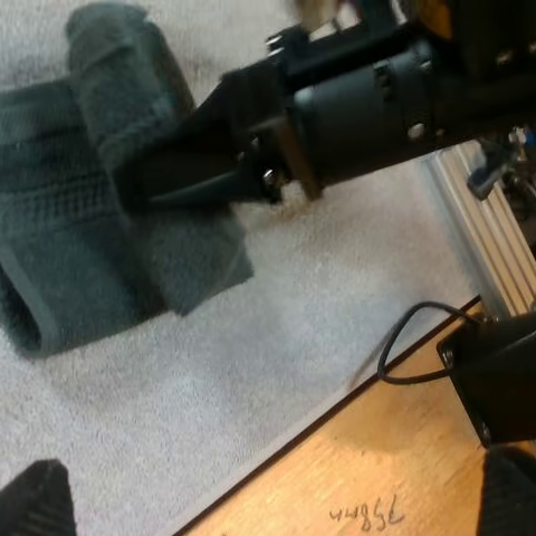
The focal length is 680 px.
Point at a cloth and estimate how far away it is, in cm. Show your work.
Position in the image: (76, 270)
Opposite edges: (34, 87), (152, 316)
Span in the image = √((152 − 34)² + (316 − 87)²) = 258 px
Real span ≈ 13.0 cm
Depth = focal length × real span / span in the image = 680 × 13.0 / 258 = 34.3 cm
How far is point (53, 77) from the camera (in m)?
0.352
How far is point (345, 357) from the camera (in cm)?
41.9
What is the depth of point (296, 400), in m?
0.390
